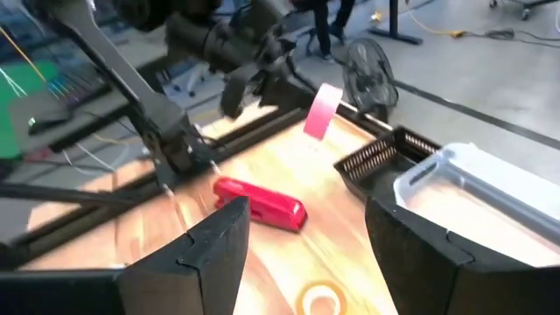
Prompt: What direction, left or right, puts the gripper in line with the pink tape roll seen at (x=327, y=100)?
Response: right

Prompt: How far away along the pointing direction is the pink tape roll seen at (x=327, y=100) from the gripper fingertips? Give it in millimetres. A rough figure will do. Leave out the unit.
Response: 205

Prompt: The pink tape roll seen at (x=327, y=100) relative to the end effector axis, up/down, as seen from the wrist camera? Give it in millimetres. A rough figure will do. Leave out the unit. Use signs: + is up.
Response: +8

